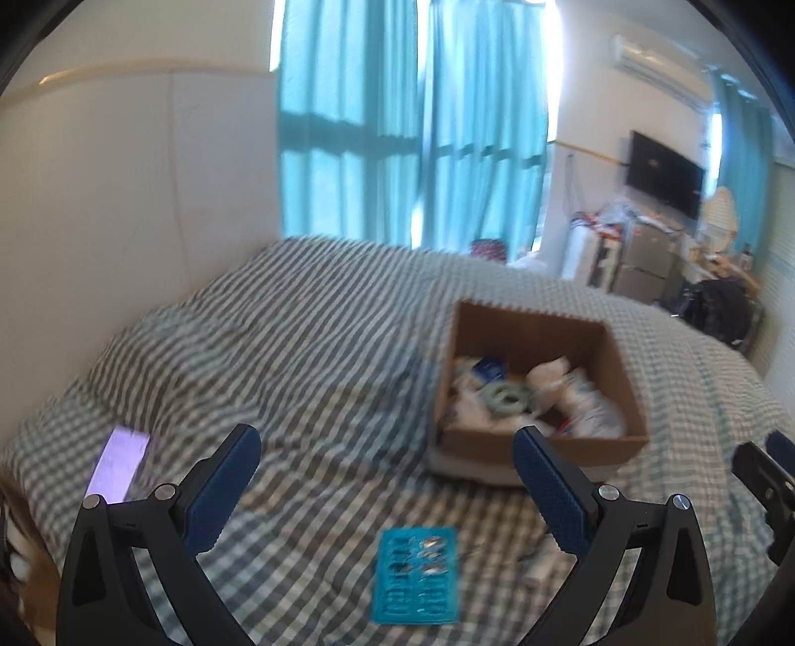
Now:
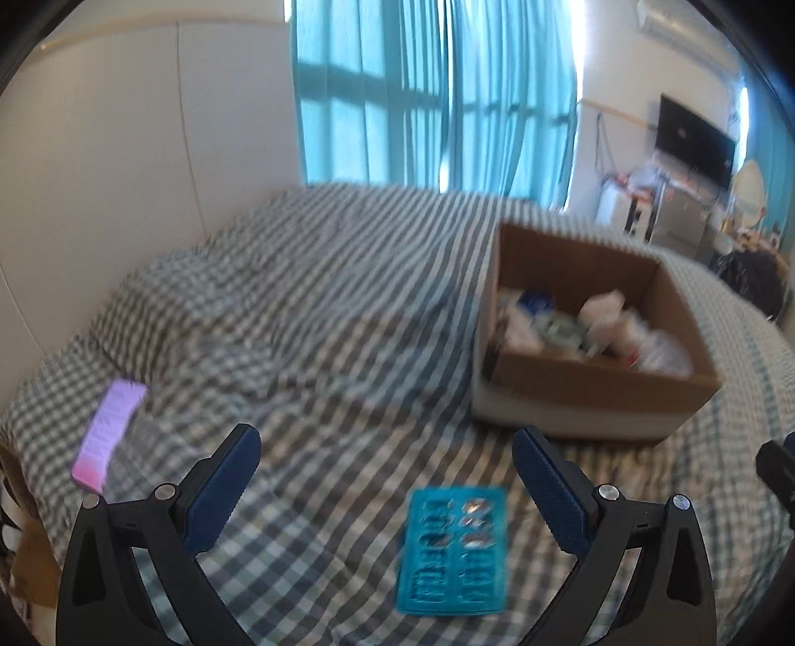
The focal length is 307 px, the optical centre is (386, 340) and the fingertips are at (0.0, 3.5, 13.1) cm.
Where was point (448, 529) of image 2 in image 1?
[409, 560]
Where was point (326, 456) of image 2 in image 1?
[312, 505]
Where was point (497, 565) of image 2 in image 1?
[449, 587]
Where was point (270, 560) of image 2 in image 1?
[274, 585]
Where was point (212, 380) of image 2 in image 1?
[211, 439]
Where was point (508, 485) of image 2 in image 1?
[459, 526]
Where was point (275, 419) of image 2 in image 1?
[268, 474]
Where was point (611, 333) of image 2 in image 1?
[554, 396]
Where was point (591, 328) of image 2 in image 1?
[537, 392]
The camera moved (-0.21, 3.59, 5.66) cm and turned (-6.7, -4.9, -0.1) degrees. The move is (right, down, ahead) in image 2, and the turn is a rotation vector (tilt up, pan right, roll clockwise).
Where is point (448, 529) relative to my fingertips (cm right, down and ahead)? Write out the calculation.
Match in image 1: (409, 560)
Lens distortion: too large to triangulate
Depth by eye ≈ 17.3 cm
Right of the camera ≈ 4.2 cm
Down from the camera ≈ 12.6 cm
From the fingertips = (right, down, depth) - fingertips = (4.2, 12.6, 17.3) - (0.0, 3.5, 13.1) = (4.2, 9.1, 4.2) cm
Would closing now pinch that exact spot? no
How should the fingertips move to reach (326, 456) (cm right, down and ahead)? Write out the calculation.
Match in image 1: (312, 505)
Lens distortion: too large to triangulate
Depth by eye ≈ 21.1 cm
Right of the camera ≈ -4.4 cm
Down from the camera ≈ 8.6 cm
From the fingertips = (right, down, depth) - fingertips = (-4.4, 8.6, 21.1) - (0.0, 3.5, 13.1) = (-4.4, 5.1, 8.0) cm
Would closing now pinch that exact spot? no
